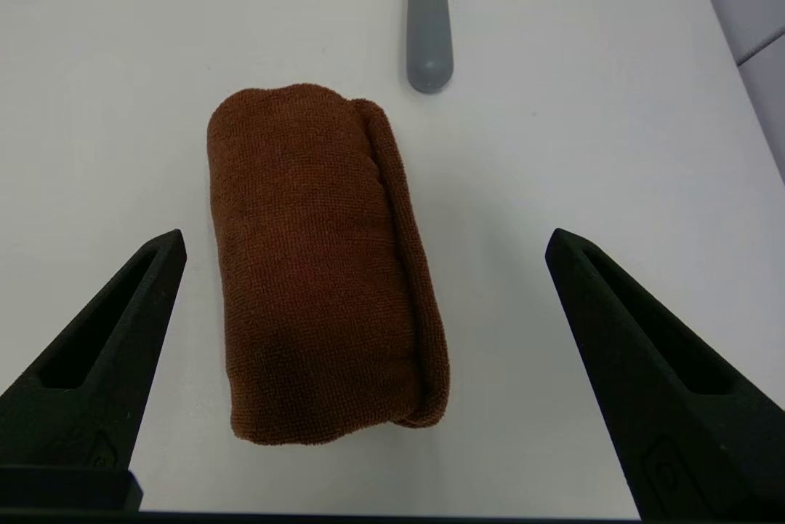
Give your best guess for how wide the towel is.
roughly 0.074 metres
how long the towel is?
roughly 0.129 metres
